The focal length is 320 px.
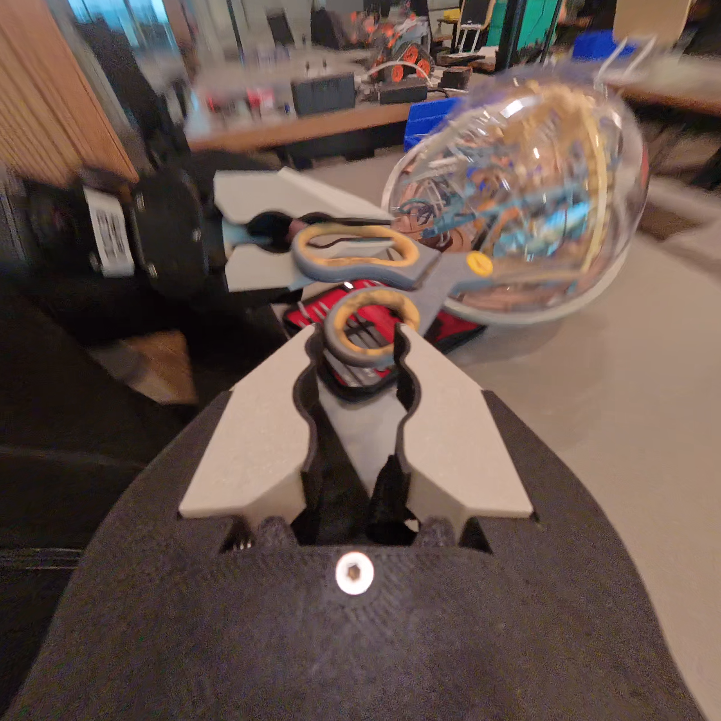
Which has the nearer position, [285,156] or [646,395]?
[646,395]

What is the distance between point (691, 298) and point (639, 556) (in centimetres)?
30.2

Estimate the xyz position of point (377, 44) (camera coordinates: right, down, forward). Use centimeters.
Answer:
(4.1, -77.3, 75.8)

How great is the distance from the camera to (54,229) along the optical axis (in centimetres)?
13.7

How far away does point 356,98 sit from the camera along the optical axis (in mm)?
720

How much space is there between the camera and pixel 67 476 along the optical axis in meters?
0.149

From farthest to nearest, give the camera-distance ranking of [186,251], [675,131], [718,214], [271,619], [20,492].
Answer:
1. [675,131]
2. [718,214]
3. [186,251]
4. [20,492]
5. [271,619]

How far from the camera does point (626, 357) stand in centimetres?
29.9

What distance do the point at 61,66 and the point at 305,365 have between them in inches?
28.50

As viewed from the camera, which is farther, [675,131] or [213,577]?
[675,131]

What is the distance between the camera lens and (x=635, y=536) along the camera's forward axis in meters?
0.205

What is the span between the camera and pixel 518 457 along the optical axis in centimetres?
7.4

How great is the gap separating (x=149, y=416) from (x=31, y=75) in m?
0.561

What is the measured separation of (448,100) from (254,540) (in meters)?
0.798

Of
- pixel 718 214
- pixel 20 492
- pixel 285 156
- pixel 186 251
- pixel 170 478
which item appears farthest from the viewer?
pixel 285 156

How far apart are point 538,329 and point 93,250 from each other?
0.368m

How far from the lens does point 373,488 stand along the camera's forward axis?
0.238m

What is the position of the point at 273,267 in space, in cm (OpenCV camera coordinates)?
(-5.1, -5.4, 18.2)

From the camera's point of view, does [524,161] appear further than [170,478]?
Yes

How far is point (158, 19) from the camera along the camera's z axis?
12.236ft

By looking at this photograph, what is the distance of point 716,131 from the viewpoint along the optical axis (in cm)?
125.6

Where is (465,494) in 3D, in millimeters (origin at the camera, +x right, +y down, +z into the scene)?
(22, 28, 66)

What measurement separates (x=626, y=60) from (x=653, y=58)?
0.528ft
